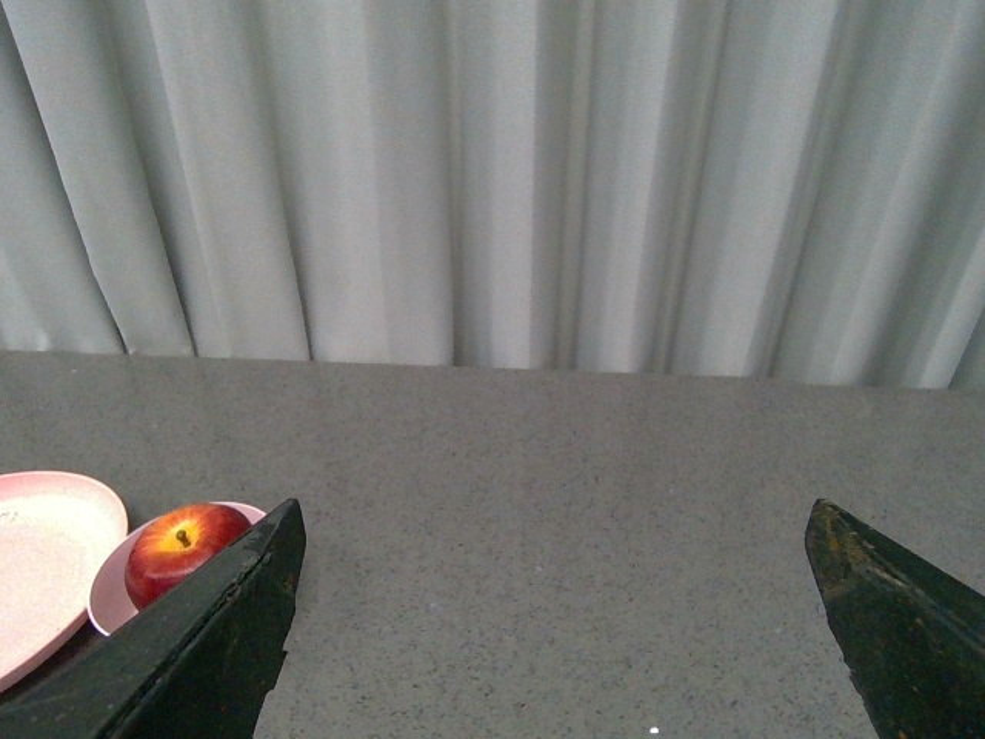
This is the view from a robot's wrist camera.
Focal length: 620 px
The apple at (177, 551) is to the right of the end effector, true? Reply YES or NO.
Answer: NO
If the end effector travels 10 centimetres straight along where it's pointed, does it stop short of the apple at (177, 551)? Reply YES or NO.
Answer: YES
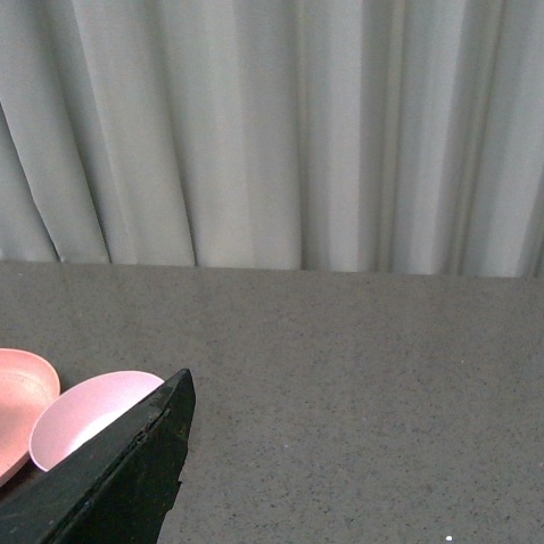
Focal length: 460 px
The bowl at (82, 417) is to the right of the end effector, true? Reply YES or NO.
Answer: NO
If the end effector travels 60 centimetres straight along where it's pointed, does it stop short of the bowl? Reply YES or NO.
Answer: NO
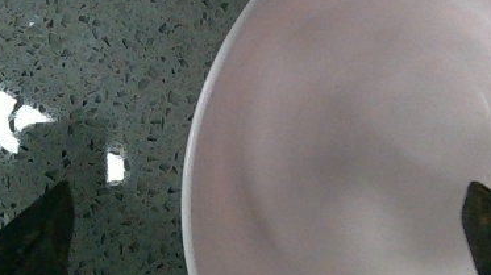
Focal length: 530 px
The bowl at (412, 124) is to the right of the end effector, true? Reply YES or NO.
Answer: YES
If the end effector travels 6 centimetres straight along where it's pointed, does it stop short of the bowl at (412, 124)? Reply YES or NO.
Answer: NO
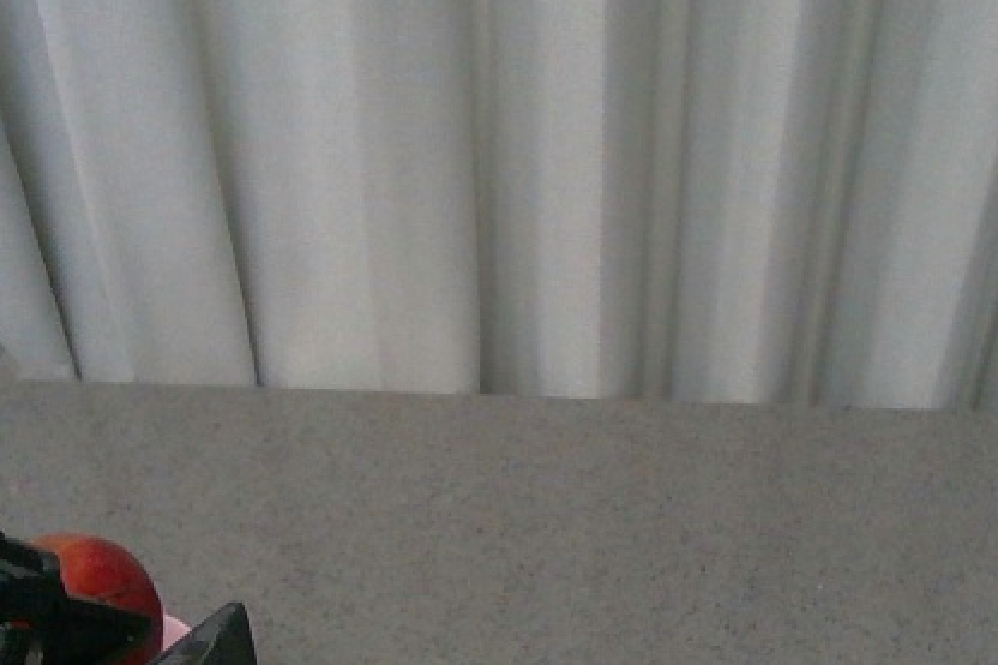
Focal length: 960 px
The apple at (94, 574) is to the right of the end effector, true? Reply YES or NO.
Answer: NO
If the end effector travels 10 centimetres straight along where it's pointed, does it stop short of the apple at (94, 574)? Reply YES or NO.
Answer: YES
